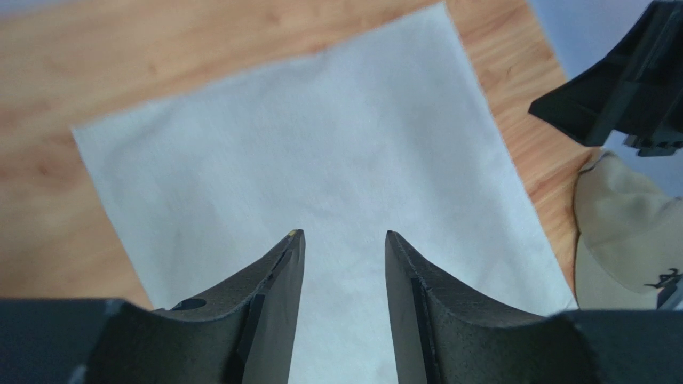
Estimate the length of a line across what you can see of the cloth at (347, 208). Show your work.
Real span ≈ 48.3 cm
Endpoints: (148, 292), (503, 143)
Span in pixels = √((503 − 148)² + (292 − 143)²) = 385 px
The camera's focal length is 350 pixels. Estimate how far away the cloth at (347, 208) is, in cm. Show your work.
Depth = focal length × real span ÷ span in pixels = 350 × 48.3 ÷ 385 = 43.9 cm
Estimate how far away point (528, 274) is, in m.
0.484
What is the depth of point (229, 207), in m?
0.376
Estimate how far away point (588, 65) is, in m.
0.565
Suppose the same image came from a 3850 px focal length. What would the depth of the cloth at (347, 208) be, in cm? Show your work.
Depth = focal length × real span ÷ span in pixels = 3850 × 48.3 ÷ 385 = 483.0 cm
